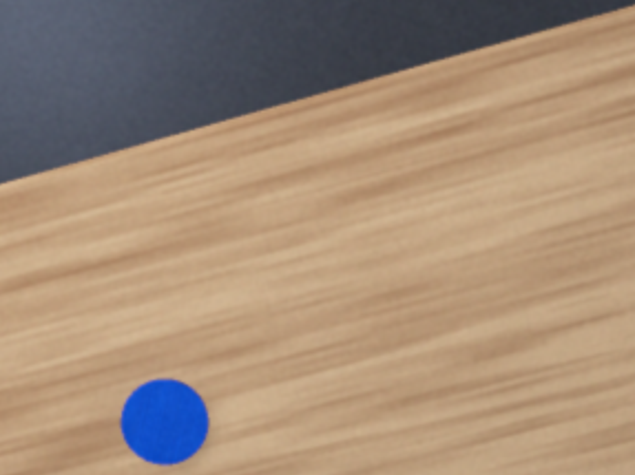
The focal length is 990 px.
Estimate the camera's range to the coin @ (164,420). Round it. Tell me briefly.
Answer: About 27cm.
Of pixel (262,347) and pixel (9,49), which is a longer way from the camera? Tell me briefly.
Answer: pixel (9,49)
Given 190cm, is pixel (180,49) nearer the camera than that?
Answer: yes
Give the depth of pixel (248,445) relative to the camera. Round it. Tell me briefly.
Answer: Roughly 28cm from the viewpoint.
Let me know the depth of pixel (56,96). Round it. Tell me briefly.
Answer: Somewhere near 85cm.
